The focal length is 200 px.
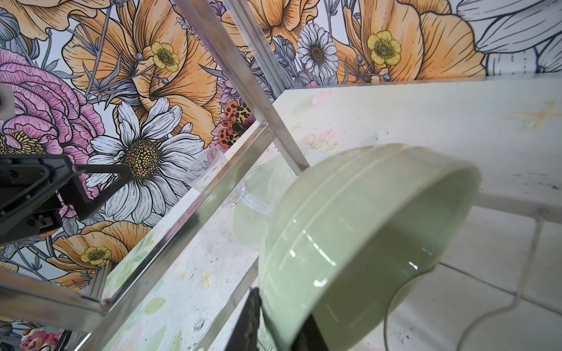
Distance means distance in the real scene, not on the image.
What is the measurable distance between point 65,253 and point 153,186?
0.874 ft

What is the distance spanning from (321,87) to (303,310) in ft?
1.879

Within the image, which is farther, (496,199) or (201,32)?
(496,199)

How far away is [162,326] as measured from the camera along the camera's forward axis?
0.287 meters

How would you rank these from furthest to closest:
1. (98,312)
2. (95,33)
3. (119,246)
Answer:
1. (119,246)
2. (95,33)
3. (98,312)

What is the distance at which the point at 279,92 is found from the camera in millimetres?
680

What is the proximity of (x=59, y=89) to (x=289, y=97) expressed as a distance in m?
0.521

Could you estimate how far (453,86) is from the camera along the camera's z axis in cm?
28.1

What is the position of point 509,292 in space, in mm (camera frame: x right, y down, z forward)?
(156, 74, 137)

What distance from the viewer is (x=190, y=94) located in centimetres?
55.5

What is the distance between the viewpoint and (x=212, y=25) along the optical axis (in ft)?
0.353

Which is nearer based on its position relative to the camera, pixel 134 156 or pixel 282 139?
pixel 282 139

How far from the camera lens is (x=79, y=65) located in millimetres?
431

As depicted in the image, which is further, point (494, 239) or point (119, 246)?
point (119, 246)

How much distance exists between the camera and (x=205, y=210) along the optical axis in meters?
0.126

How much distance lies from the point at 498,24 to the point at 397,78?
0.454ft

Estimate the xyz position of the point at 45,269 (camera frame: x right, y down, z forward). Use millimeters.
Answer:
(-613, 227, 488)

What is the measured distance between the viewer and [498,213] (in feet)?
0.550

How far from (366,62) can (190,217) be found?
1.406 feet

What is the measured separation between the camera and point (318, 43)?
1.520 feet

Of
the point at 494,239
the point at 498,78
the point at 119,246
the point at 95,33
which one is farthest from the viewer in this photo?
the point at 119,246

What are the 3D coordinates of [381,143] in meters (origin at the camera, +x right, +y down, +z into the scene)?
(0.139, -0.041, 0.284)

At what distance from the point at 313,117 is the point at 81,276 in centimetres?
74.3
